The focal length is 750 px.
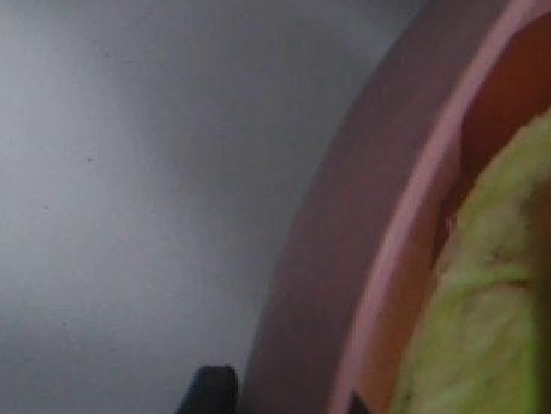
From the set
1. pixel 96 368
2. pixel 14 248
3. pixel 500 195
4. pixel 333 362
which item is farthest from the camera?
pixel 96 368

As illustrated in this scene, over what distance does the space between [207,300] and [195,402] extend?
18.2 cm

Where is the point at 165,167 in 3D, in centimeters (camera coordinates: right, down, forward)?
(-3.8, -1.4, 26.1)

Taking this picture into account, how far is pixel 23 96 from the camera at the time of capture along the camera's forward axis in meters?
0.23

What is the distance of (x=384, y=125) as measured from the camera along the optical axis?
9.5cm

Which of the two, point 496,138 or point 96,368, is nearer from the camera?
point 496,138

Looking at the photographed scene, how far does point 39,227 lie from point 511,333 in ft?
0.55

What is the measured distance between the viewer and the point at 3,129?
0.23 m

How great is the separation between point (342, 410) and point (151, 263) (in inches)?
7.52

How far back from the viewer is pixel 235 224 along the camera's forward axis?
0.28 meters

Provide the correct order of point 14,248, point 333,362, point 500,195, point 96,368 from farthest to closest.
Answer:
point 96,368
point 14,248
point 500,195
point 333,362

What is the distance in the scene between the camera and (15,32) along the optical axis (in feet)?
0.74

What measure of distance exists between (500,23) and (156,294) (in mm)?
200

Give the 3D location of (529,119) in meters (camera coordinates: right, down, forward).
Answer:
(0.040, -0.014, 0.118)

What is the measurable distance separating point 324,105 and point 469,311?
17.8 centimetres

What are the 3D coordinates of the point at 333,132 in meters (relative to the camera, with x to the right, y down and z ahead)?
(0.023, -0.029, 0.295)

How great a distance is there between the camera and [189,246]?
273 millimetres

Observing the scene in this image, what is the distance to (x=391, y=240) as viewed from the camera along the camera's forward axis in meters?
0.08

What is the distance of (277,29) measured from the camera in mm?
271

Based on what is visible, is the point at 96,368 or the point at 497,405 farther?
the point at 96,368

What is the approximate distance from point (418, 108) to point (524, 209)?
3.9 cm

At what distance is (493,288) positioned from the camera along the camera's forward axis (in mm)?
121
